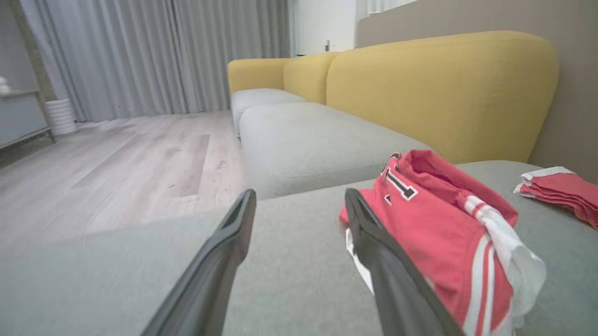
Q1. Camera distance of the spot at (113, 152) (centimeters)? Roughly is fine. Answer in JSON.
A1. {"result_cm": 177}

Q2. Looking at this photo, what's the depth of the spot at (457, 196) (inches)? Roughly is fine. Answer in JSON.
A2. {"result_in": 8}

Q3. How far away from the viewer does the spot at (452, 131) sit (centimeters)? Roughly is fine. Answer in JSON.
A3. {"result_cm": 71}

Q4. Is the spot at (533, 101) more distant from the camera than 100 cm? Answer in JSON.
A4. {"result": false}

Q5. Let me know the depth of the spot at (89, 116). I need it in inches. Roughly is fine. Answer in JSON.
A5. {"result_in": 114}

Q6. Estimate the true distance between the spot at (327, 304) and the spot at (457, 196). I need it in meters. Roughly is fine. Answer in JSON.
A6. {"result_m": 0.16}

